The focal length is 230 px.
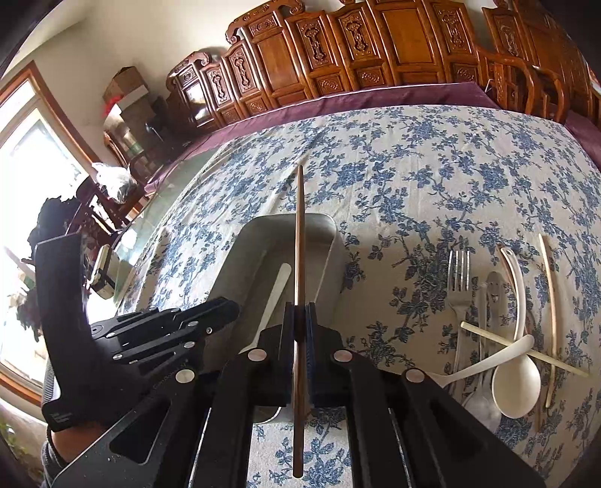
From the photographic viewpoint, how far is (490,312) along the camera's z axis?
15.8 cm

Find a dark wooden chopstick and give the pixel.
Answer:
[299, 232]

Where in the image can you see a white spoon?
(517, 379)

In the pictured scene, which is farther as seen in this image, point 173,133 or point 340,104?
point 173,133

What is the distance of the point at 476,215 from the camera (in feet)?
0.71

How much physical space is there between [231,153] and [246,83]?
2.994ft

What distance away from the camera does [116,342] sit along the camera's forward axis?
124 mm

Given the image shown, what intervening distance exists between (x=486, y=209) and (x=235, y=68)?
1.50 meters

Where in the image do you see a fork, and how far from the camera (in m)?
[459,278], 0.190 m

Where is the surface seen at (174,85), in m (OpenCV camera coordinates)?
(-0.955, -1.292, 1.227)

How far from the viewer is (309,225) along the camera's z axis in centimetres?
25.6

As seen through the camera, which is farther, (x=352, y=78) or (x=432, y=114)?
(x=352, y=78)

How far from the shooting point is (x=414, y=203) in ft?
0.87

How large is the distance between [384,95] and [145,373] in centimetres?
107.9

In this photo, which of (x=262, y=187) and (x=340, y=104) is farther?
(x=340, y=104)

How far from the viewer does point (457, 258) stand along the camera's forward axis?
0.20 metres

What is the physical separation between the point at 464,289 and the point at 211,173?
62.5cm

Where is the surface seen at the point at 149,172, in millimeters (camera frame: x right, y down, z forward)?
(-1122, -610, 1393)

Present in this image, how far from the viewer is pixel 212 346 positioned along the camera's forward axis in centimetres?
23.0

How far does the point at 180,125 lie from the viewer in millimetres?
1505
